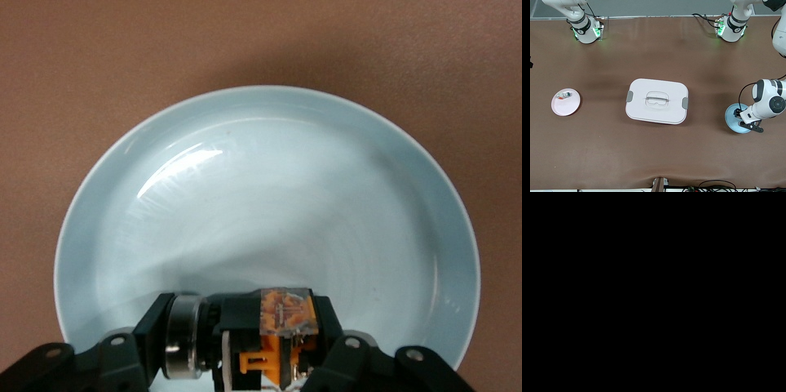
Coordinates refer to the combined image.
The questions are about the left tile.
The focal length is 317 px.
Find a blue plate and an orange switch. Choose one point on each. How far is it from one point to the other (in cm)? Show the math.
Blue plate: at (245, 147), depth ≈ 13.4 cm
Orange switch: at (281, 328), depth ≈ 12.4 cm
Difference in the image plane ≈ 7.4 cm
Depth difference = 13.4 - 12.4 = 1.0 cm
Total distance = √(difference in the image plane² + depth difference²) = √(7.4² + 1.0²) = 7.5 cm
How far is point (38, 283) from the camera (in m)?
0.158
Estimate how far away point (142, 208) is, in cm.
14.1
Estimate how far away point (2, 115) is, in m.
0.140
